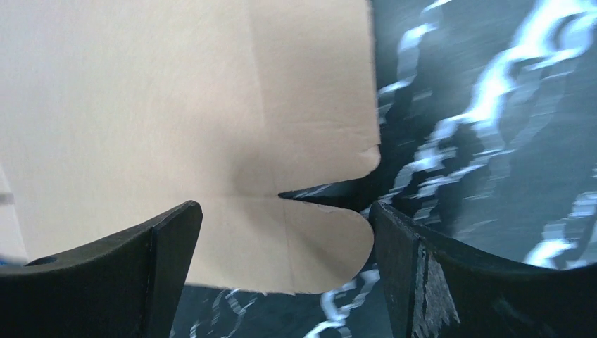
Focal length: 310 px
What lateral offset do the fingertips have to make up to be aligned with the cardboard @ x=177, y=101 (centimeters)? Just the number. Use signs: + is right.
-6.1
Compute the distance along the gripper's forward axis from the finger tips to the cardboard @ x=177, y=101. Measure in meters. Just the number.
0.061
